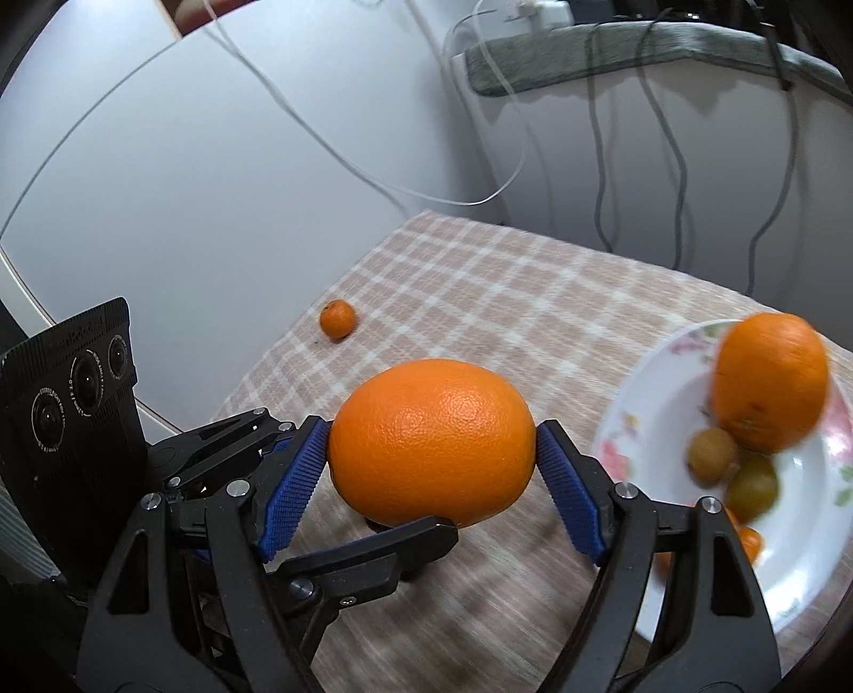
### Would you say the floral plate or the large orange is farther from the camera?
the floral plate

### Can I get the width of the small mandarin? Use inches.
1.6in

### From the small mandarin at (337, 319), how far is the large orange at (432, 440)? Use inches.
9.6in

